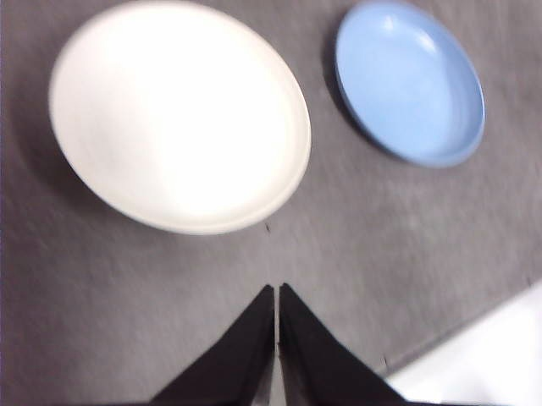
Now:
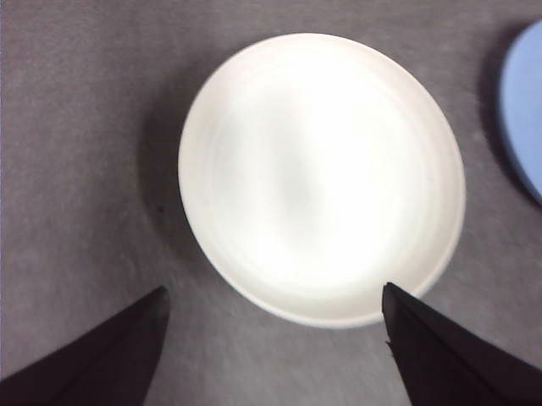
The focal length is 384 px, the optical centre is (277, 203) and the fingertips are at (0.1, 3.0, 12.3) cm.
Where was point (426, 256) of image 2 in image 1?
[284, 177]
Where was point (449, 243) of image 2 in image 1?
[300, 166]
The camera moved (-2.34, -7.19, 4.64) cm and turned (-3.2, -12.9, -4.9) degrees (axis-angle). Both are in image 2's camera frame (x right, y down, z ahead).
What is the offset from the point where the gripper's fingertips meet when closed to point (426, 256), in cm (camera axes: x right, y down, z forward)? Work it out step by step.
Same point in image 1: (284, 177)
Lens distortion: small
With the camera's turn undone = (284, 177) rotated by (3.2, 12.9, 4.9) degrees = (376, 159)
Disparity in y = 159 - 256 = -97 px
Pixels from centre = 159 - 203 = -44 px
Depth = (focal length * move down - pixels from centre * move ahead) / disparity = (384 * (-7.19) - (-44) * 4.64) / (-97) = (-2760.96 - (-204.16)) / (-97) = -2556.8 / (-97) = 26.4 cm
Right of the camera = (x - centre x) * depth / focal length = (426 - 277) * 26.4 / 384 = 10.2 cm
Down from the camera = (y - centre y) * depth / focal length = (256 - 203) * 26.4 / 384 = 3.6 cm
From the fingertips = (right, down, depth) - fingertips = (10.2, 3.6, 26.4) - (0.1, 3.0, 12.3) = (10.1, 0.6, 14.1) cm
Is that point where the fingertips would close? no
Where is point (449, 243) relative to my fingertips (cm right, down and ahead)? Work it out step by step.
Same point in image 1: (300, 166)
Lens distortion: small
With the camera's turn undone = (300, 166) rotated by (3.2, 12.9, 4.9) degrees = (394, 148)
Disparity in y = 148 - 243 = -95 px
Pixels from centre = 148 - 203 = -55 px
Depth = (focal length * move down - pixels from centre * move ahead) / disparity = (384 * (-7.19) - (-55) * 4.64) / (-95) = (-2760.96 - (-255.2)) / (-95) = -2505.76 / (-95) = 26.4 cm
Right of the camera = (x - centre x) * depth / focal length = (449 - 277) * 26.4 / 384 = 11.8 cm
Down from the camera = (y - centre y) * depth / focal length = (243 - 203) * 26.4 / 384 = 2.8 cm
From the fingertips = (right, down, depth) - fingertips = (11.8, 2.8, 26.4) - (0.1, 3.0, 12.3) = (11.7, -0.2, 14.1) cm
Is that point where the fingertips would close? no
